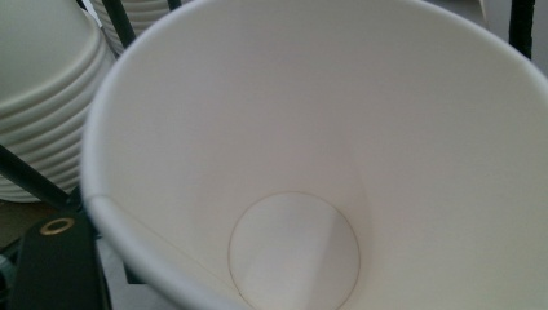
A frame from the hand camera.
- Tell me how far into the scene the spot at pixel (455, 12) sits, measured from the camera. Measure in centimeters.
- Approx. 24.6 centimeters.
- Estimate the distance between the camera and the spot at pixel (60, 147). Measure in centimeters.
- Approx. 10.5 centimeters.
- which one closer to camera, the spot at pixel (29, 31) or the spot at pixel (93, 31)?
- The spot at pixel (29, 31).
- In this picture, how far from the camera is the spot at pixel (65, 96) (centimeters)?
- Approx. 9.8 centimeters.
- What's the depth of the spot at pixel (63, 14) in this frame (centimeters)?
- Approx. 9.5 centimeters.
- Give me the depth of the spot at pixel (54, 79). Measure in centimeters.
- Approx. 9.4 centimeters.
